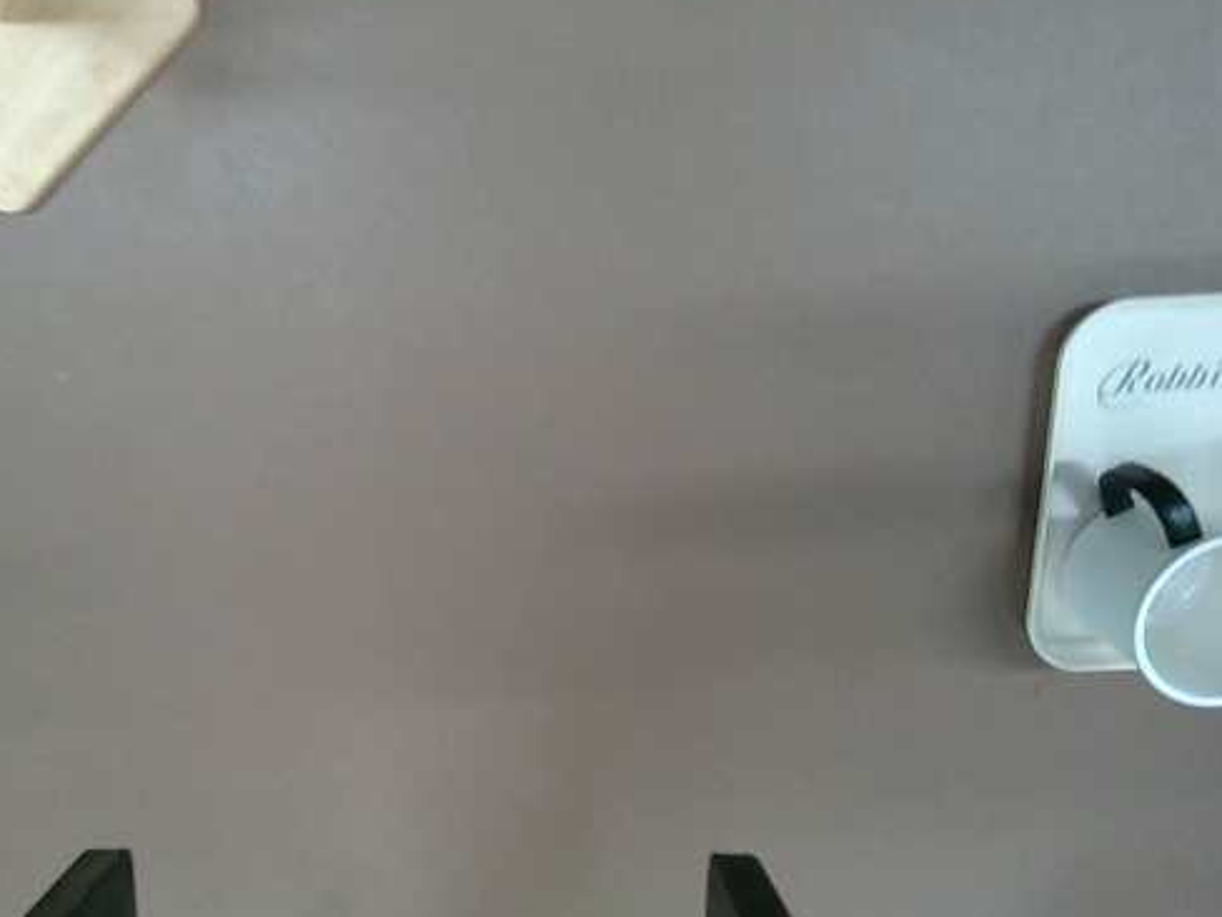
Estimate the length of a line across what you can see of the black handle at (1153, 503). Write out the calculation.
Physical size ≈ 5.6 cm
Opposite edges: (1100, 477), (1199, 526)
Size in the image = √((1199 - 1100)² + (526 - 477)²) = 110 px
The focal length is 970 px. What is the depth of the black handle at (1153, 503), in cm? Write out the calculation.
Depth = focal length × physical size / size in the image = 970 × 5.6 / 110 = 49.4 cm
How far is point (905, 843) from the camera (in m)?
0.639
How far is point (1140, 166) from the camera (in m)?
0.511
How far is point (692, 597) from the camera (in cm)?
59.3
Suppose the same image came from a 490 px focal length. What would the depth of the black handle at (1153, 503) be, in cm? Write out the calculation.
Depth = focal length × physical size / size in the image = 490 × 5.6 / 110 = 24.9 cm
